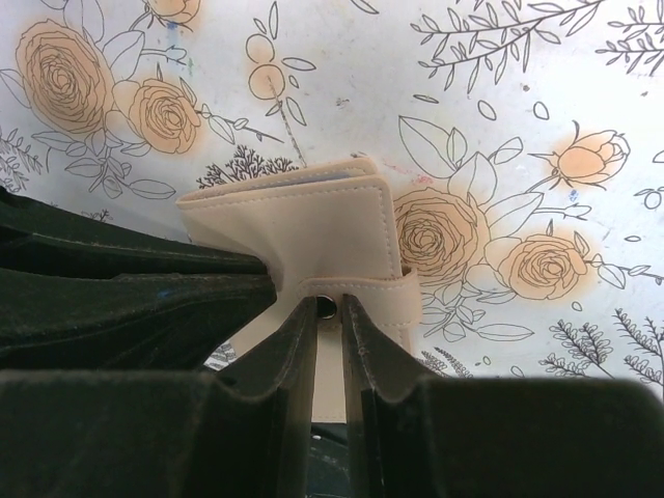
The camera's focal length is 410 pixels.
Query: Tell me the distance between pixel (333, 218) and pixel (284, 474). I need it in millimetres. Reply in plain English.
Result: Roughly 88 mm.
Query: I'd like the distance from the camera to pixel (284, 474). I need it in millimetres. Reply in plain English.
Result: It's roughly 64 mm from the lens.
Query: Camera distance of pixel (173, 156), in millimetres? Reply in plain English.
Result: About 155 mm.
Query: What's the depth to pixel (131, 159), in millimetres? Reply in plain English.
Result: The depth is 160 mm.
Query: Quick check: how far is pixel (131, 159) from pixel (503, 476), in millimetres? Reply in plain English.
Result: About 168 mm.
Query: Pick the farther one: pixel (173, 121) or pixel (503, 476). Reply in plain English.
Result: Pixel (173, 121) is deeper.
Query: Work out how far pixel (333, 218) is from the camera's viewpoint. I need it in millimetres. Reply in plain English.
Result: About 138 mm from the camera.
